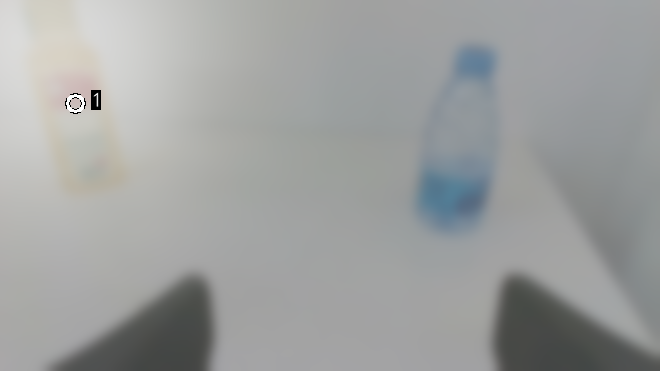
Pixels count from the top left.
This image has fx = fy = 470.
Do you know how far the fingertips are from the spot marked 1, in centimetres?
41.1
